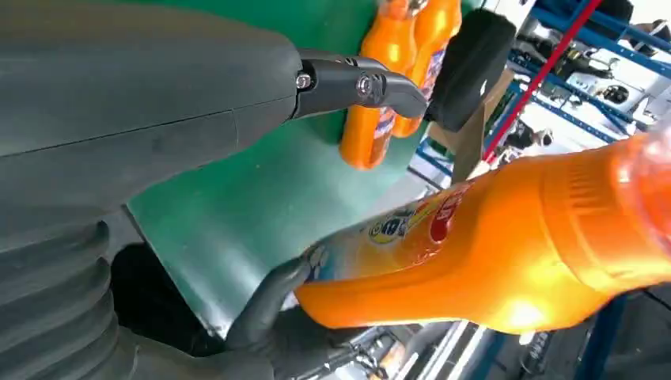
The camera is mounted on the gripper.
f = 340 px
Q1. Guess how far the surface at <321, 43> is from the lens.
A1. 399mm.

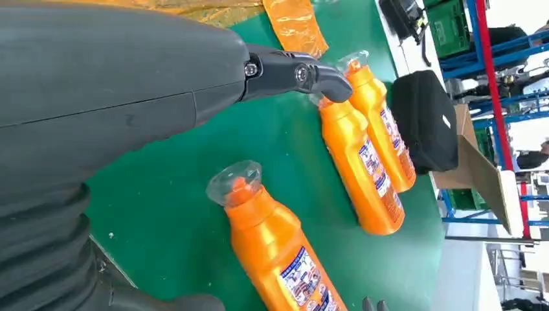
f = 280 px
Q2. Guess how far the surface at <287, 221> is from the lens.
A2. 290mm.

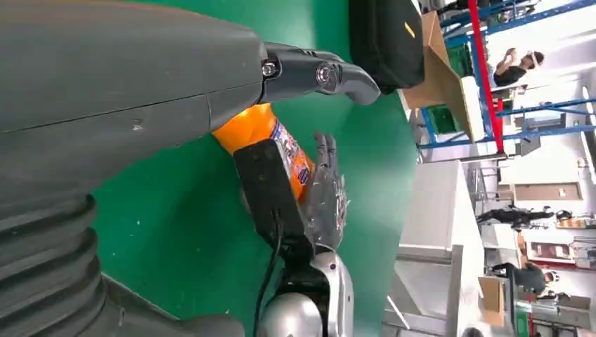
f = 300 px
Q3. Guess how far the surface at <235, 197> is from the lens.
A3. 377mm.

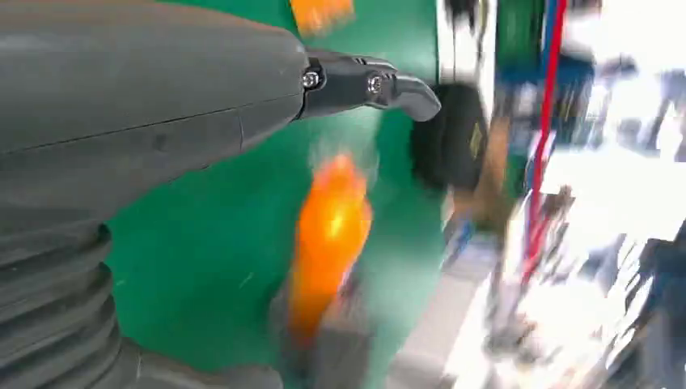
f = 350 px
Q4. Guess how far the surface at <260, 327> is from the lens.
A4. 423mm.

